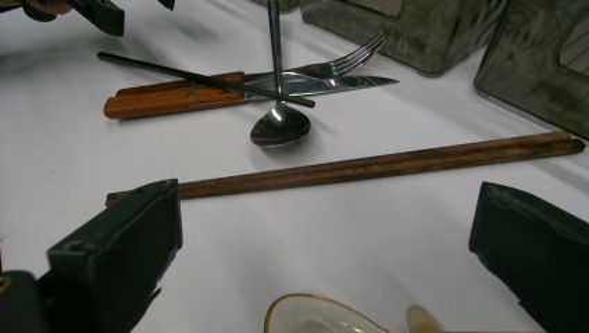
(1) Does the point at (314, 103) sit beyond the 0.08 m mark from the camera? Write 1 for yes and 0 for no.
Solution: 1
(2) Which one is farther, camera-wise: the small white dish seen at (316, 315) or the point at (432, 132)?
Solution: the point at (432, 132)
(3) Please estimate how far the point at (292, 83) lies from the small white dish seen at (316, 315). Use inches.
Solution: around 6.0 in
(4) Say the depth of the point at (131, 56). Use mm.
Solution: around 287 mm
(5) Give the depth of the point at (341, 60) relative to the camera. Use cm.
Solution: around 22.5 cm
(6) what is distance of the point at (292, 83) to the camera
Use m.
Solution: around 0.215 m
